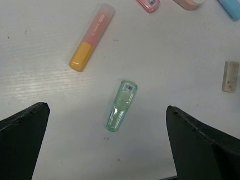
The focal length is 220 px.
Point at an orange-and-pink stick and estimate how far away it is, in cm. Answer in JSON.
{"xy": [91, 38], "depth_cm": 34.2}
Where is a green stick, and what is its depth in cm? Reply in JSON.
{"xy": [121, 106], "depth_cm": 34.6}
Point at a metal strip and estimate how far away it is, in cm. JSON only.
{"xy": [230, 77], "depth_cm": 37.7}
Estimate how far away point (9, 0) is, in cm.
34.1
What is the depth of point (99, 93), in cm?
35.3
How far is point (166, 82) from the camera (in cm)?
36.8
